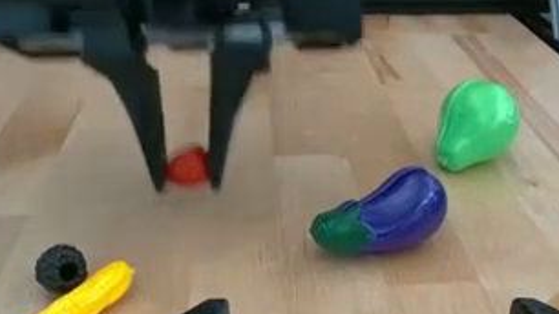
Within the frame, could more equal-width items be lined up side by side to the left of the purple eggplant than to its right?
yes
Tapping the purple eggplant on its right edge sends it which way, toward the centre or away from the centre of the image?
toward the centre
